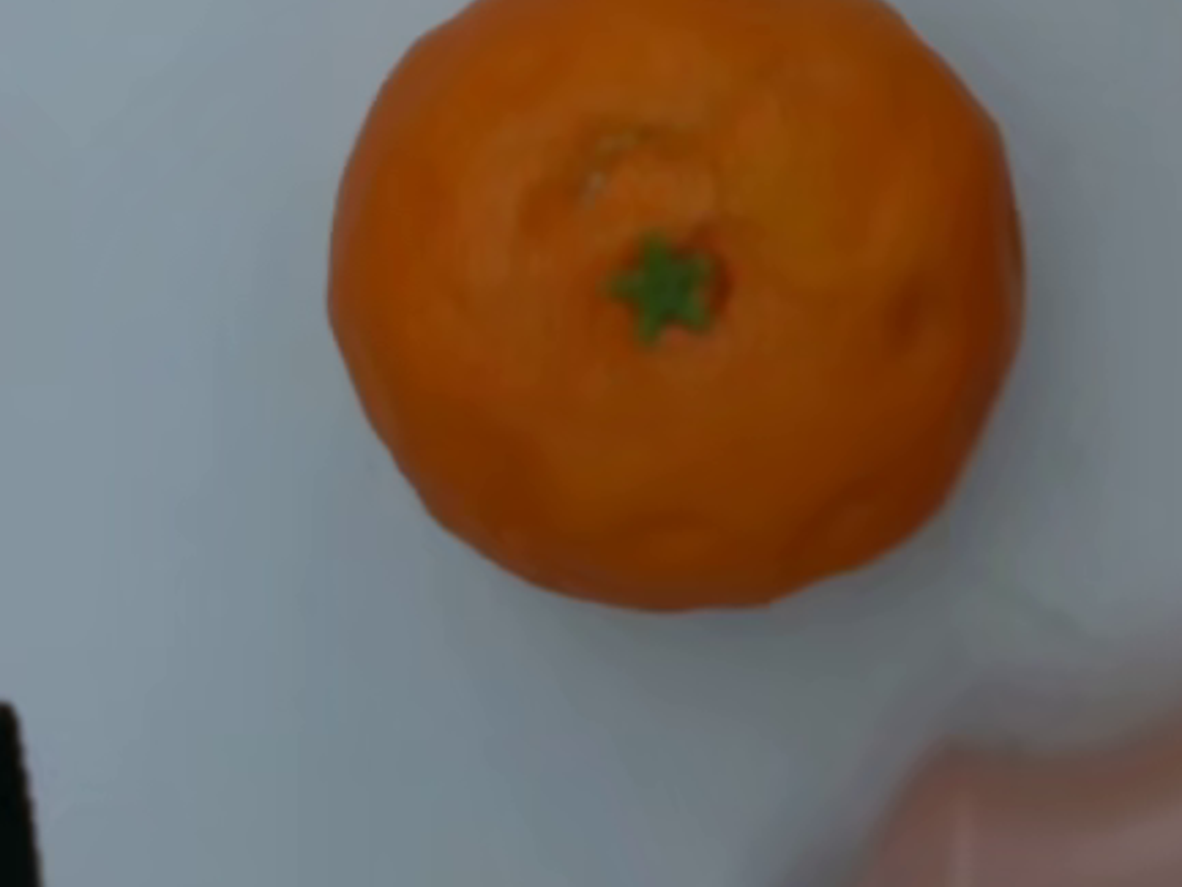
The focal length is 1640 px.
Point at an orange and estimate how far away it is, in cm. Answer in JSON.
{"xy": [675, 271], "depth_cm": 14.5}
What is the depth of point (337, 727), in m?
0.218
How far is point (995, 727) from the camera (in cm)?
21.5
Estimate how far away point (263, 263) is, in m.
0.208
